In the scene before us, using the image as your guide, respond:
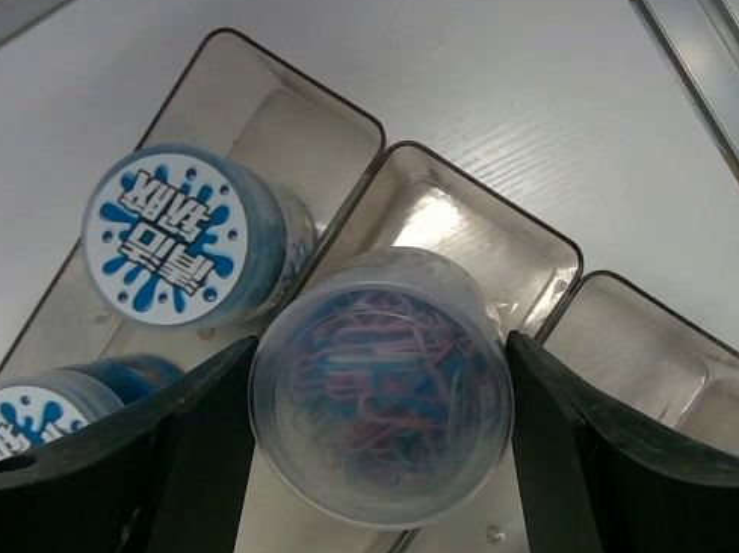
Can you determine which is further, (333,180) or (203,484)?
(333,180)

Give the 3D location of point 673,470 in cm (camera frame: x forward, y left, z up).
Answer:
(6.5, -3.4, -2.2)

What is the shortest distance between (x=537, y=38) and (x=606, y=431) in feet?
0.727

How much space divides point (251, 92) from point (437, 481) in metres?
0.207

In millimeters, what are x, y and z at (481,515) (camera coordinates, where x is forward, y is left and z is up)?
(254, -48, -103)

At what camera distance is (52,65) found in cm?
29.5

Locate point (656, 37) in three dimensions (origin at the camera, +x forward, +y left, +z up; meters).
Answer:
(0.256, -0.128, 0.107)

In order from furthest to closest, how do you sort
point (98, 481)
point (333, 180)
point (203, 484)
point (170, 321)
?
point (333, 180), point (170, 321), point (203, 484), point (98, 481)

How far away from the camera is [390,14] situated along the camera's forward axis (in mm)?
270

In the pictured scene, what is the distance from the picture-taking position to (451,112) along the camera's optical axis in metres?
0.264

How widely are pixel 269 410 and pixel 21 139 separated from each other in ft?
0.765

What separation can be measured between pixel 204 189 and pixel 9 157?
15.4 cm

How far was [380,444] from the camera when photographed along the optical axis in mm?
139

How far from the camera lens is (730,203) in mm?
244

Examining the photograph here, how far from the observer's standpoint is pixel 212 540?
111mm

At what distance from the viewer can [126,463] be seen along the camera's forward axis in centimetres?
8.0

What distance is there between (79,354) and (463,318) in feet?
0.709

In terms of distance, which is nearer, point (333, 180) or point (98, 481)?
point (98, 481)

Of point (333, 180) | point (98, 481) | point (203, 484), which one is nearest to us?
point (98, 481)

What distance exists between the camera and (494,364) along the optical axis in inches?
5.35

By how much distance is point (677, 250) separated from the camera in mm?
245

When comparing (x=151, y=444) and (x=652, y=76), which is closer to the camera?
(x=151, y=444)

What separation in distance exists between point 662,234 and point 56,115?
285 millimetres
